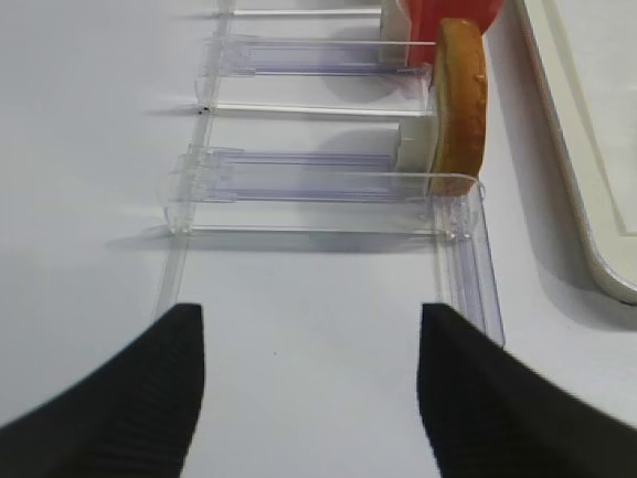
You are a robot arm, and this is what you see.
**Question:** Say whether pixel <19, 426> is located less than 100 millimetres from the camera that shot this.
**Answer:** yes

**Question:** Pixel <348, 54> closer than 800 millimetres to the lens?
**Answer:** yes

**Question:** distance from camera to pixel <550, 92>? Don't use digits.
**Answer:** three hundred forty millimetres

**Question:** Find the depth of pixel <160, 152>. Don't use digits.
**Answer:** three hundred forty-eight millimetres

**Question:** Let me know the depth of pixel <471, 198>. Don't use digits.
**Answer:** three hundred twenty millimetres

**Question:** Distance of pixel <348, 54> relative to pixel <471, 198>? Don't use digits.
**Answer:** one hundred fifty-two millimetres

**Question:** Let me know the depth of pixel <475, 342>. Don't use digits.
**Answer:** ninety-nine millimetres

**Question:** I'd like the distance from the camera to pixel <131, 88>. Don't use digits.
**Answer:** three hundred seventy-six millimetres

